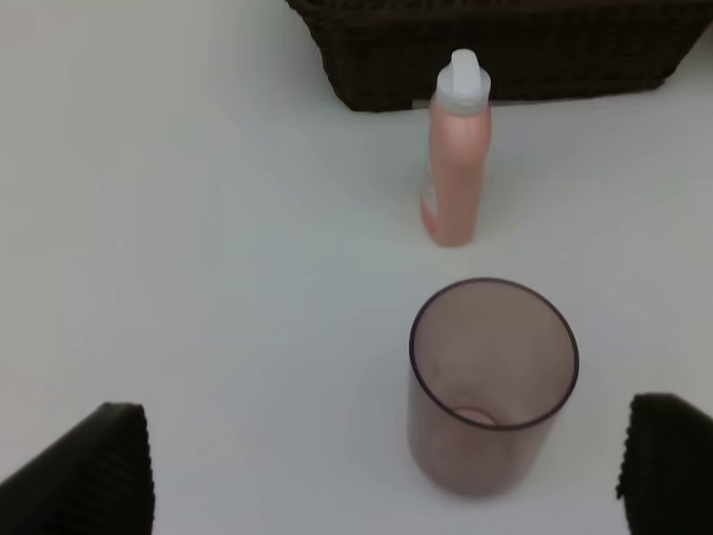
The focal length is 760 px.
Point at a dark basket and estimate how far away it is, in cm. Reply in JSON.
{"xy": [388, 11], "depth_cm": 44.2}
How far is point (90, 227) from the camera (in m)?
0.47
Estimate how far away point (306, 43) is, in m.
0.58
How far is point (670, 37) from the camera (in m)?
0.49
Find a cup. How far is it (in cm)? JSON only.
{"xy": [494, 357], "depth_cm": 37.0}
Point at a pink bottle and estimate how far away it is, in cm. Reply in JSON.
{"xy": [461, 134], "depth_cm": 40.0}
